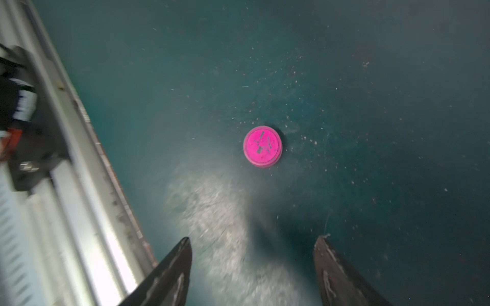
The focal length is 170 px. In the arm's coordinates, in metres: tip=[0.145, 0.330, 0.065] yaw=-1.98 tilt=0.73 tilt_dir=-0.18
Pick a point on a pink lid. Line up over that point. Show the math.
Pink lid: at (262, 145)
Where the gripper would land: (262, 230)
Offset right in the picture ≈ 0.002 m
Offset up in the picture ≈ 0.065 m
Picture right, in the arm's axes = (cos(yaw), sin(yaw)) = (cos(-1.98), sin(-1.98)) = (-0.398, -0.917)
Picture up, in the arm's axes = (-sin(yaw), cos(yaw)) = (0.917, -0.398)
Move = offset right × picture right + offset up × picture up = 0.002 × (-0.398, -0.917) + 0.065 × (0.917, -0.398) = (0.059, -0.028) m
Goal = tip + move = (0.145, 0.330) + (0.059, -0.028) = (0.204, 0.302) m
Length of the move = √(0.059² + (-0.028)²) = 0.065 m
Lined up before moving (within 0.02 m)? 0.065 ≥ 0.02, so no
